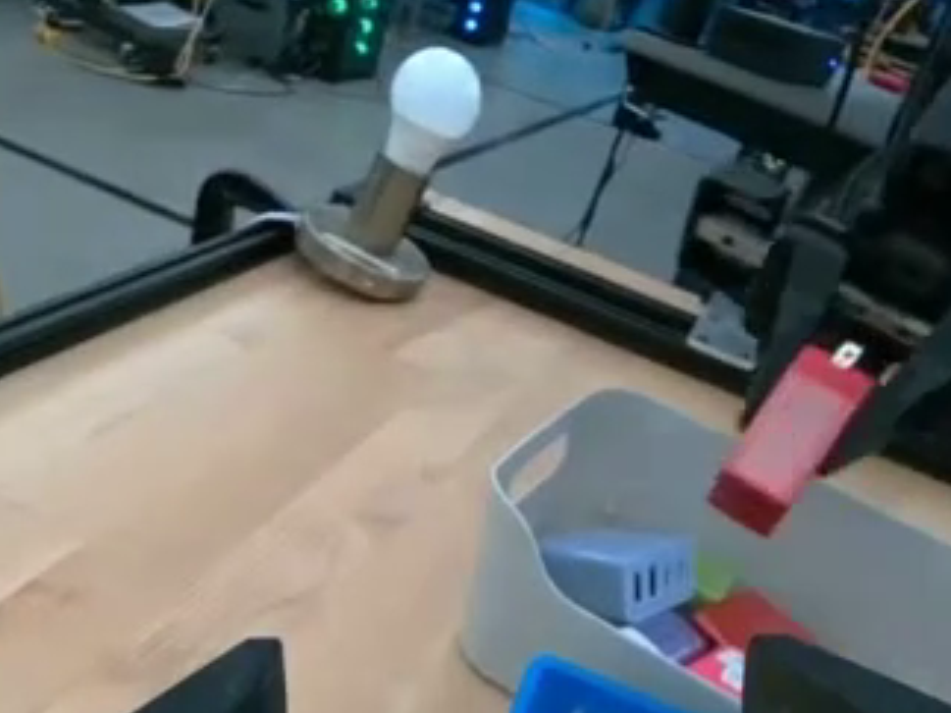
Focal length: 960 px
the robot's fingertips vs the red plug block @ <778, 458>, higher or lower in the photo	lower
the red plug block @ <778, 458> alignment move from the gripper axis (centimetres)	right by 11, then down by 4
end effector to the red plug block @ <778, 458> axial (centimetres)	22
